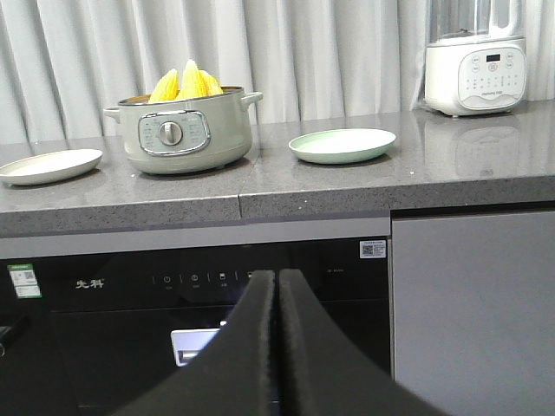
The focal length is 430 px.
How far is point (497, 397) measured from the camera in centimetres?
74.8

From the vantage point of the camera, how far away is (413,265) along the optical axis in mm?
675

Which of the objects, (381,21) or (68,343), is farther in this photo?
(381,21)

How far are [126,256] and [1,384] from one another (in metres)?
0.393

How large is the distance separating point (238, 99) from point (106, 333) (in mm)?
481

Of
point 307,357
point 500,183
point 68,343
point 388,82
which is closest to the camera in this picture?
point 307,357

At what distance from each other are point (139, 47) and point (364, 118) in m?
0.666

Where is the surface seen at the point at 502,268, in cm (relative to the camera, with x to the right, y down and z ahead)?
(34.3, 11.1, 66.3)

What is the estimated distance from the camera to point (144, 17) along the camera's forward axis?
117.7 centimetres

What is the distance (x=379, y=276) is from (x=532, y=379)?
324mm

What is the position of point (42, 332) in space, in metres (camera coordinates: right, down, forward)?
(-0.421, 0.245, 0.777)

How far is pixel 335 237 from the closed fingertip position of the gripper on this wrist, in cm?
56.2

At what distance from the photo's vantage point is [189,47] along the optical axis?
118.2 cm

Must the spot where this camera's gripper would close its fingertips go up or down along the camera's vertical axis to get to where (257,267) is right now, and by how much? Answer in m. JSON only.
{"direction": "down", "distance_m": 0.088}

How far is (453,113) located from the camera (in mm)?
1031

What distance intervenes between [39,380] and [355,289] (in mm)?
614

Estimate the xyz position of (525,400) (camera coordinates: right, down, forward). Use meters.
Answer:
(0.426, 0.354, 0.746)

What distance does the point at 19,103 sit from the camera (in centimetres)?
132.2

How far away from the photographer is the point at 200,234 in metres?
0.686

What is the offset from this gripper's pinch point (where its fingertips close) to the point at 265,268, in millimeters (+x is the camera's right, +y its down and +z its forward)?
(-19, 89, 583)

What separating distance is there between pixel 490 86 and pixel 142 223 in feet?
2.637

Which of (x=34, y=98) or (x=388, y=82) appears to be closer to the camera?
(x=388, y=82)

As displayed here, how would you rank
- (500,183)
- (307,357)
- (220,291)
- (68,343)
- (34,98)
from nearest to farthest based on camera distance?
(307,357) < (500,183) < (220,291) < (68,343) < (34,98)

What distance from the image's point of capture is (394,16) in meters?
1.123

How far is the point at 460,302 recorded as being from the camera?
2.263ft

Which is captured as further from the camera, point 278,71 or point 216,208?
point 278,71

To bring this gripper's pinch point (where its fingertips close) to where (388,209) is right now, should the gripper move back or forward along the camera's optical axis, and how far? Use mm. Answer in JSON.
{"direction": "forward", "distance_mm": 515}
